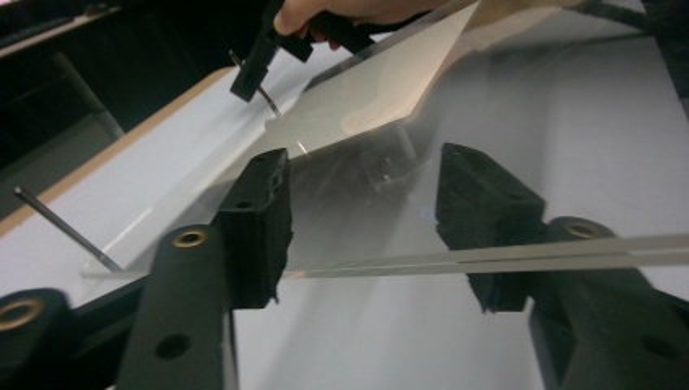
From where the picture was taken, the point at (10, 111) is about 159.8 cm away.
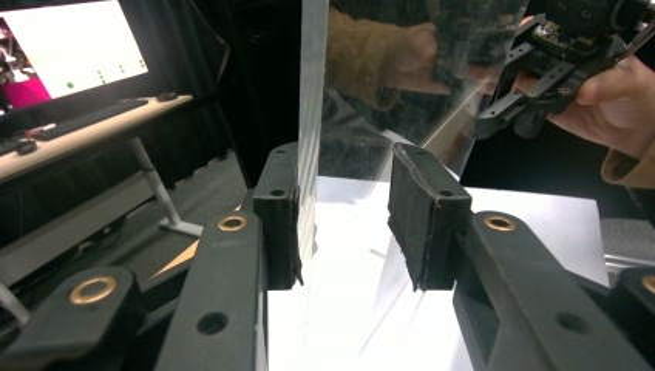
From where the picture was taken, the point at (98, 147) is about 112.2 cm away.
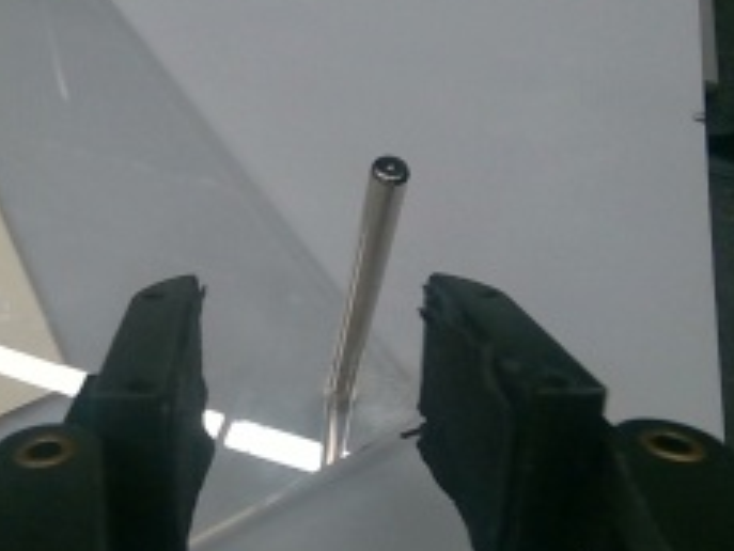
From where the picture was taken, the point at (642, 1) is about 29.1 cm away.
